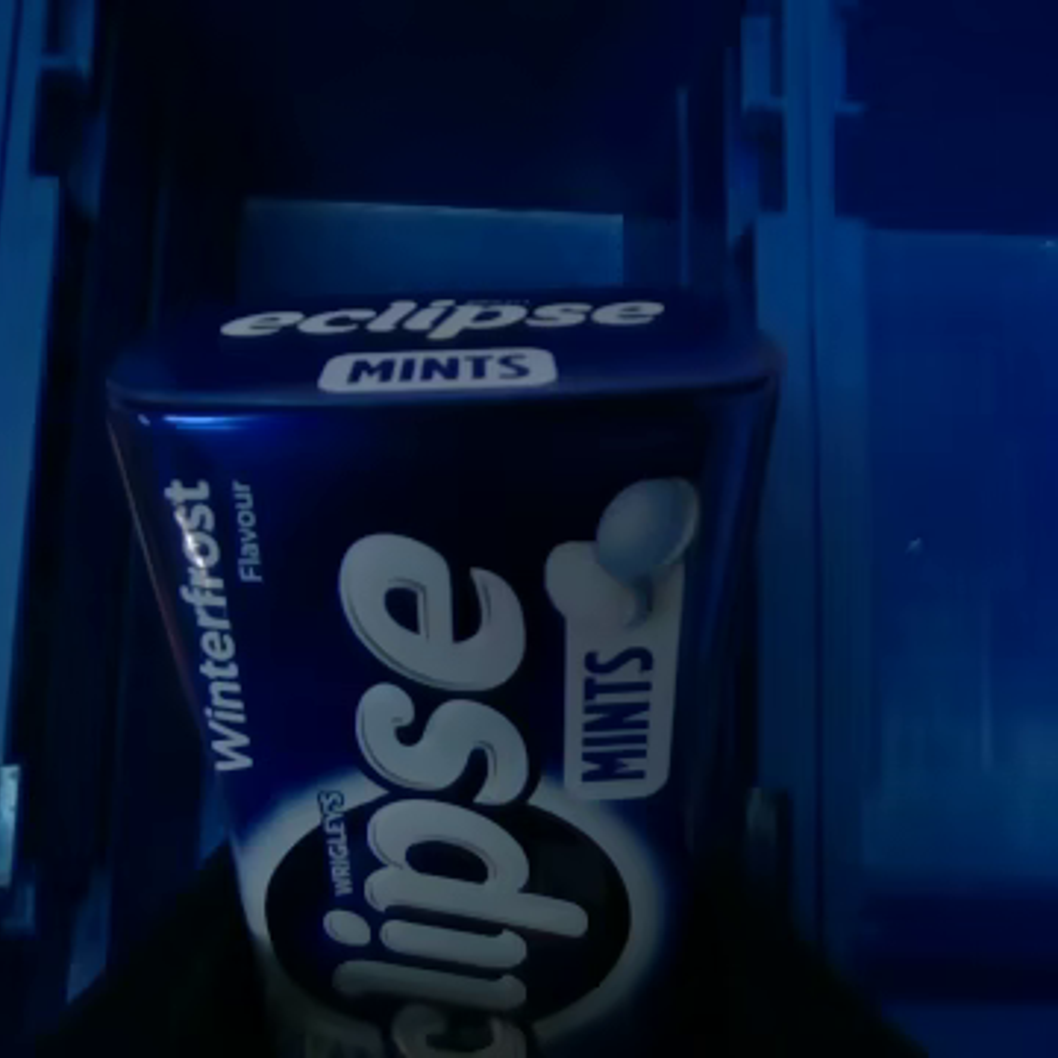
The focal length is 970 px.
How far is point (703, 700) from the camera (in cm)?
6.4
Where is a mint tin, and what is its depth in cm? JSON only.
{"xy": [445, 677], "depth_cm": 6.1}
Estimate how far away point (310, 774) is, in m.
0.064
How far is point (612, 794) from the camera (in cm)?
6.5
